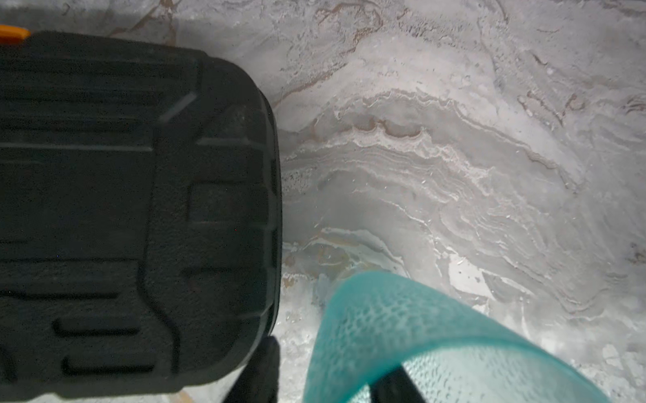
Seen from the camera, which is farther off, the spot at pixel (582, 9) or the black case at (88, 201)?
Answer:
the spot at pixel (582, 9)
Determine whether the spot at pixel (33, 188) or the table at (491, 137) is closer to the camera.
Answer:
the spot at pixel (33, 188)
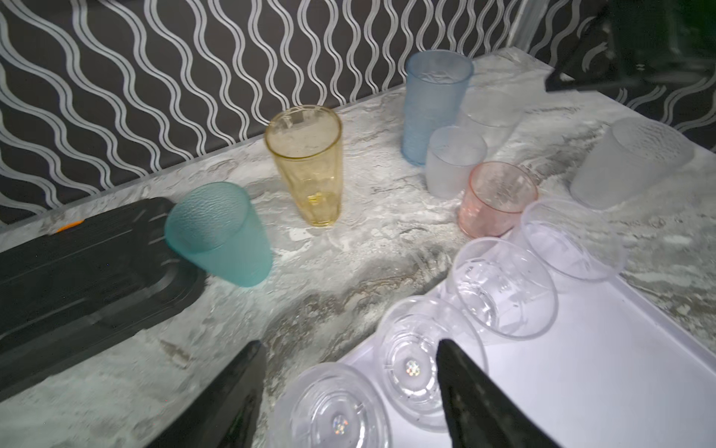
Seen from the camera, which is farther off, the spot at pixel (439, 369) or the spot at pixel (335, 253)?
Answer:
the spot at pixel (335, 253)
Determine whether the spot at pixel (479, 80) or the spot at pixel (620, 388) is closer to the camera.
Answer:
the spot at pixel (620, 388)
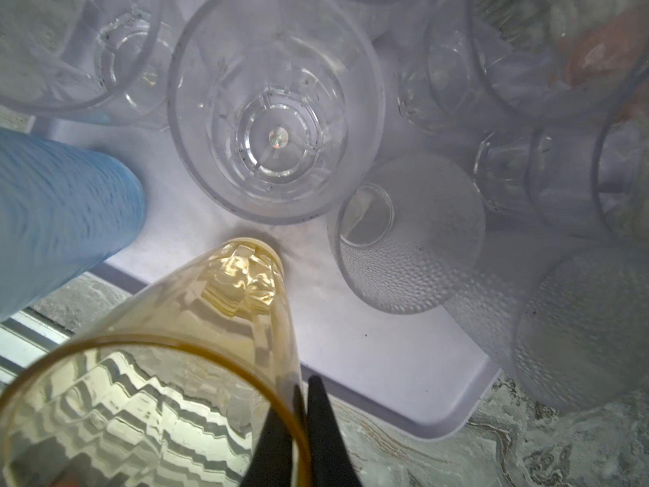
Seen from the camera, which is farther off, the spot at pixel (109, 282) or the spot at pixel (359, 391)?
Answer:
the spot at pixel (359, 391)
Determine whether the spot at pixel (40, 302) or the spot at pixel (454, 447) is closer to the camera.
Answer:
the spot at pixel (40, 302)
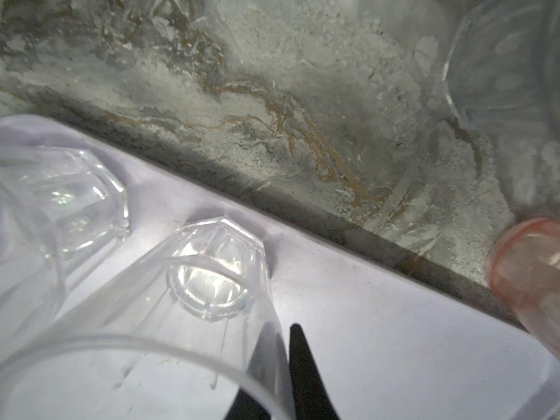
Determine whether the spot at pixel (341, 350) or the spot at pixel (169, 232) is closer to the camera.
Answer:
the spot at pixel (169, 232)
